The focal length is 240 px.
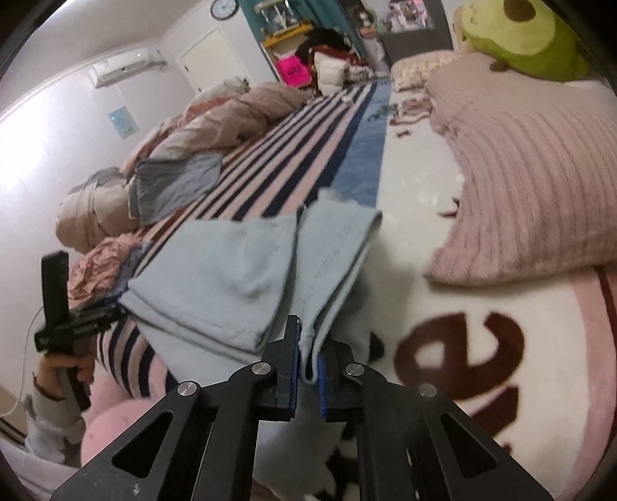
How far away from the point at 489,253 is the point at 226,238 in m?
0.23

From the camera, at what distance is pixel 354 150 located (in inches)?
14.33

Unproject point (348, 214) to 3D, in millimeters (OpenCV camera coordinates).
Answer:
(30, -32, 152)

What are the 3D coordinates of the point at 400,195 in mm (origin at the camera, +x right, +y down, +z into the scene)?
(102, -70, 226)

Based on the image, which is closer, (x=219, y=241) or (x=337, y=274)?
(x=337, y=274)

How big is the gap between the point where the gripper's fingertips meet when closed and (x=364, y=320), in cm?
3.5

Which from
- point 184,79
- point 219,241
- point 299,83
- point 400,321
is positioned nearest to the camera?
point 400,321

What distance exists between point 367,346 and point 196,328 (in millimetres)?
126

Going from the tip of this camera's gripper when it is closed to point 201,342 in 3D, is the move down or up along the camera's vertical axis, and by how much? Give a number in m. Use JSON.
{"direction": "down", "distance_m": 0.025}

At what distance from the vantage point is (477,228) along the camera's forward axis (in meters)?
0.13

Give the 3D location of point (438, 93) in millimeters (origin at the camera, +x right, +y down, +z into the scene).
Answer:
(262, -325, 315)

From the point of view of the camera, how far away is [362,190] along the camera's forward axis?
10.36 inches

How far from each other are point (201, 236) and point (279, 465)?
251 millimetres

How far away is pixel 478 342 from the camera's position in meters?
0.10

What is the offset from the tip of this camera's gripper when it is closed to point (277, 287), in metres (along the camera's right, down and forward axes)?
(-0.018, -0.020, 0.021)

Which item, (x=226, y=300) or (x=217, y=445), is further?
(x=226, y=300)

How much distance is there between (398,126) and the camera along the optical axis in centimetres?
36.6

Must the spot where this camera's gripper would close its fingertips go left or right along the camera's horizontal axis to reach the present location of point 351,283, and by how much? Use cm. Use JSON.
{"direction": "right", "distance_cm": 2.4}

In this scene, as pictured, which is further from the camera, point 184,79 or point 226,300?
point 184,79

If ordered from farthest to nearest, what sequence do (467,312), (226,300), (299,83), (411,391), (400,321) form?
(299,83) → (226,300) → (400,321) → (467,312) → (411,391)

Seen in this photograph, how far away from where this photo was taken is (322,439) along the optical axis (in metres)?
0.10

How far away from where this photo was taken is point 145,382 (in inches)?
7.50

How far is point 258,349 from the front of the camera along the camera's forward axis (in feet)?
0.45

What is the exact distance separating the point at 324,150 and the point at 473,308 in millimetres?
395

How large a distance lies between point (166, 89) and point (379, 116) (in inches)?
137.40

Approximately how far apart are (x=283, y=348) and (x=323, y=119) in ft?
2.41

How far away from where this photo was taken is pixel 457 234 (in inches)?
6.00
